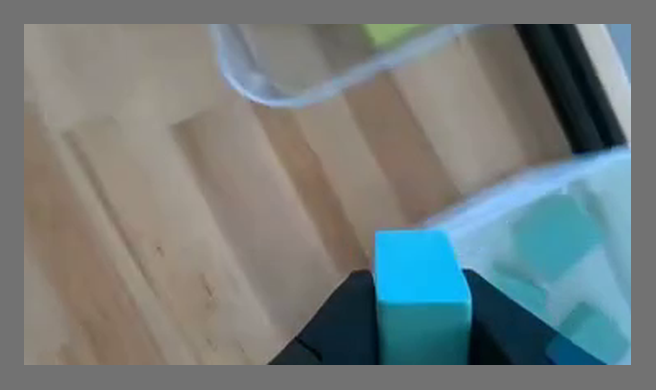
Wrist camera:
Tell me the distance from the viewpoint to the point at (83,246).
0.279 metres.
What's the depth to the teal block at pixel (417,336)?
0.080 metres.
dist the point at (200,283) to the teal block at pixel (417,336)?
0.219 metres.
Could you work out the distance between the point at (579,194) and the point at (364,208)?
0.114 metres.
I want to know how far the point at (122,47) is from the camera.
0.273 metres.
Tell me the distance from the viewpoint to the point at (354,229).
0.283 metres.
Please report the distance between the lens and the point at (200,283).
0.282 metres.
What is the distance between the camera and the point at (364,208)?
0.282 metres.
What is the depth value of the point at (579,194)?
0.274 metres.
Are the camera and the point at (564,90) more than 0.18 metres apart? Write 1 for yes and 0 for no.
1
